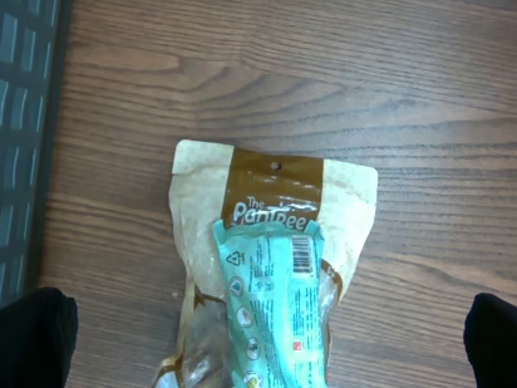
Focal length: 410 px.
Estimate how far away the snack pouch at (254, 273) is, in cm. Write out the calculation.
Real size ≈ 12.1 cm
Endpoints: (185, 267), (349, 282)
Size in pixels = √((349 − 185)² + (282 − 267)²) = 165 px
Distance from the camera = focal length × real size ÷ size in pixels = 410 × 12.1 ÷ 165 = 30.1 cm
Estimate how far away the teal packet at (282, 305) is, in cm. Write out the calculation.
Real size ≈ 6.1 cm
Endpoints: (225, 307), (318, 305)
Size in pixels = √((318 − 225)² + (307 − 305)²) = 93 px
Distance from the camera = focal length × real size ÷ size in pixels = 410 × 6.1 ÷ 93 = 26.9 cm
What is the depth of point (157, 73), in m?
0.319
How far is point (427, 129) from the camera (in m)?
0.314
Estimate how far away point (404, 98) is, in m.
0.315
